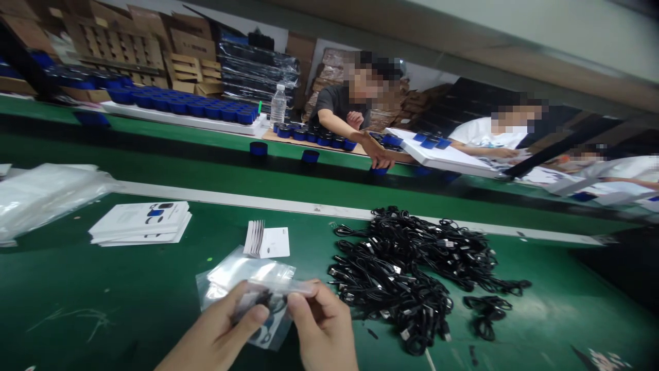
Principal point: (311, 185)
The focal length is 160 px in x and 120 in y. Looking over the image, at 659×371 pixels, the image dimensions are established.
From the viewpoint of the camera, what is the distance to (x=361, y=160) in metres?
0.721

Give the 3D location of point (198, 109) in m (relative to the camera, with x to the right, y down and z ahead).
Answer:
(-0.432, -0.387, 0.616)

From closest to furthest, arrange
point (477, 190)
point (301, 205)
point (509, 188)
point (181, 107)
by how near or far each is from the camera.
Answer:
1. point (301, 205)
2. point (181, 107)
3. point (477, 190)
4. point (509, 188)

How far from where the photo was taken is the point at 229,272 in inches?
10.23

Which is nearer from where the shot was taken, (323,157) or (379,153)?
(379,153)

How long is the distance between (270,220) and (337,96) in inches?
32.02

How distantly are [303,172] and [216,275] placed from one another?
0.469 meters

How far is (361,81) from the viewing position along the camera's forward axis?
0.709 metres

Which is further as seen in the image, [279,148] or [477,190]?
[477,190]

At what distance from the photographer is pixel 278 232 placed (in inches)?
13.05

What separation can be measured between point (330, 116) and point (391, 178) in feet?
1.406

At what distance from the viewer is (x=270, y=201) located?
0.399 metres

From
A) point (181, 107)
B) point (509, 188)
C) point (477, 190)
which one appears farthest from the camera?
point (509, 188)

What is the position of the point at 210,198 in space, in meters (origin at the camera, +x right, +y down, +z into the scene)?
(-0.232, 0.039, 0.370)

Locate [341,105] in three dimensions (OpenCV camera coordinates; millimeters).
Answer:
(153, -540, 818)

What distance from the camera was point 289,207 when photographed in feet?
1.288

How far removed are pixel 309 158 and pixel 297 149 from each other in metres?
0.140

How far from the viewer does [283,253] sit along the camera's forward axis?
299 millimetres

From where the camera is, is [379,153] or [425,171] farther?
[425,171]

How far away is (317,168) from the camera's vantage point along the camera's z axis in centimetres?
63.5

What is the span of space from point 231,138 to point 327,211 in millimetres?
570

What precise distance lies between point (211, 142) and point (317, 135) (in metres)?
0.428

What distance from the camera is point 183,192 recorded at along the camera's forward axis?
0.377 metres
